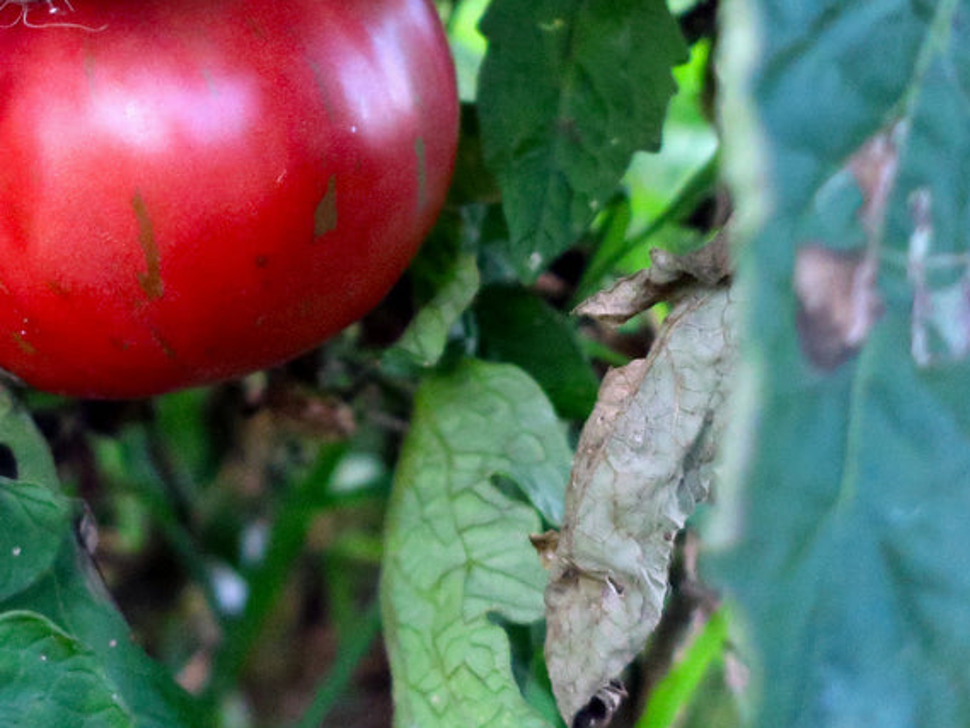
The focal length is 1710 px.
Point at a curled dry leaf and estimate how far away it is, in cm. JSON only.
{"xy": [633, 503], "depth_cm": 20.3}
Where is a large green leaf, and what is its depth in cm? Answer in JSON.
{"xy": [578, 62], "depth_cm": 25.7}
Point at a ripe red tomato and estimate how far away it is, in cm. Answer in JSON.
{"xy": [181, 144], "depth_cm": 21.0}
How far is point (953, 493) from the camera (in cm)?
14.6
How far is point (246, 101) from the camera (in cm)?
21.3
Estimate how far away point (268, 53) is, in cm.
21.6
